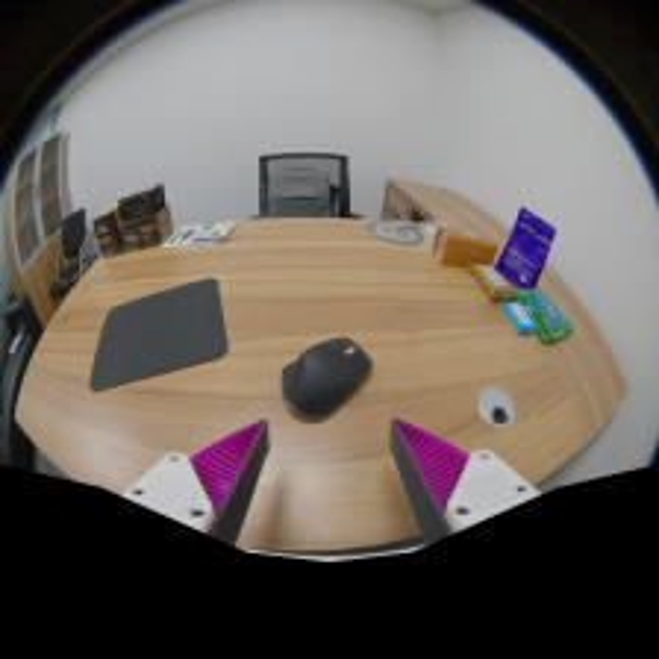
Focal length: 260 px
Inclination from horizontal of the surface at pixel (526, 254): 81°
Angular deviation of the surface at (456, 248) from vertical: 4°
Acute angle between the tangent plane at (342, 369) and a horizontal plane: 36°
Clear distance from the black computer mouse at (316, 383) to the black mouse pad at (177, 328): 9.5 centimeters
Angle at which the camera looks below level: 45°
